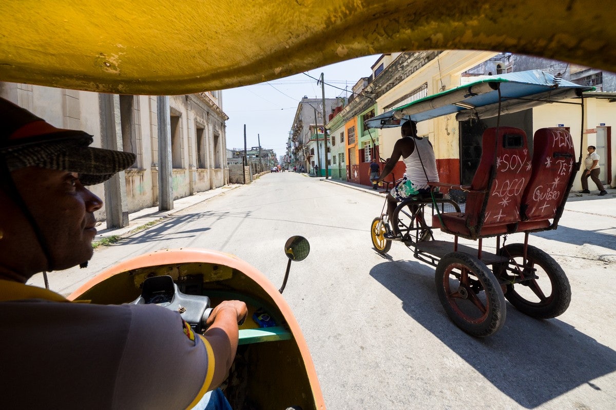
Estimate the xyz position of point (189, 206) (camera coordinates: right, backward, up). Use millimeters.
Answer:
(-4639, -12547, -70)

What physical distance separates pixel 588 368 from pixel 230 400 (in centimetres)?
245

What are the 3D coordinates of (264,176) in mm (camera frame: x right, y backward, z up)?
(-7578, -56156, 5067)

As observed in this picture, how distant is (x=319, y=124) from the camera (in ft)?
215

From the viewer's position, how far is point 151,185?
499 inches

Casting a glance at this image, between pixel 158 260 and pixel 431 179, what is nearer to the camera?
pixel 158 260

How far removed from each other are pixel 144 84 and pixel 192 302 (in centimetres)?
98

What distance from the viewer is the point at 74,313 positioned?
2.23 feet

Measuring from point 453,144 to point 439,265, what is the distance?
8394 millimetres

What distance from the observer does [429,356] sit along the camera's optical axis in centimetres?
248

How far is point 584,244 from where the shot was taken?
203 inches

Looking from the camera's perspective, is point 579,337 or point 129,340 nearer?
point 129,340

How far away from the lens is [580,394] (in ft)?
6.64

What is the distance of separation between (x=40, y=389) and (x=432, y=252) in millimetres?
3550

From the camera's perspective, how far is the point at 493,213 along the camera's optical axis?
2830 millimetres

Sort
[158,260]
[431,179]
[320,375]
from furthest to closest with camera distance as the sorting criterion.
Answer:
1. [431,179]
2. [320,375]
3. [158,260]

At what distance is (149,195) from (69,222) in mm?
12788

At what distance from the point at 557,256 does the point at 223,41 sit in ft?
17.9

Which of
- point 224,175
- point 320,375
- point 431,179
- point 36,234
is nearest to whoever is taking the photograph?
point 36,234

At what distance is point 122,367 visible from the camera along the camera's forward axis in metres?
0.68

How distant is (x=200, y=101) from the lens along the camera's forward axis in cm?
2019

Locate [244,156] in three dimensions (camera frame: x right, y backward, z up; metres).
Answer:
(-6.63, -33.62, 5.13)

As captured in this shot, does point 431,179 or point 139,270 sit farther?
point 431,179
